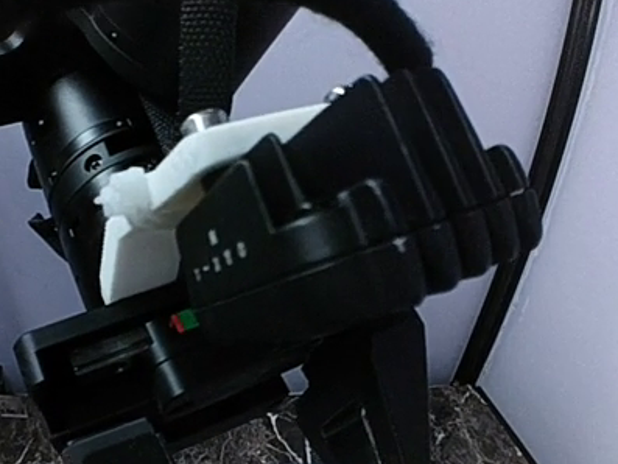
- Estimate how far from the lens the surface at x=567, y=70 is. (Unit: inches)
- about 25.9 in
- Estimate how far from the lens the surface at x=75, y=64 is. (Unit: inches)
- about 6.7 in
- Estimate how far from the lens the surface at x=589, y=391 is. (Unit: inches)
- about 24.2 in
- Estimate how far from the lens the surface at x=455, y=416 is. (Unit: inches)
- about 28.5 in
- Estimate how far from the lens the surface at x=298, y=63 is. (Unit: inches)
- about 22.3 in
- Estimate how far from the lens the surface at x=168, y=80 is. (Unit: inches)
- about 5.8 in
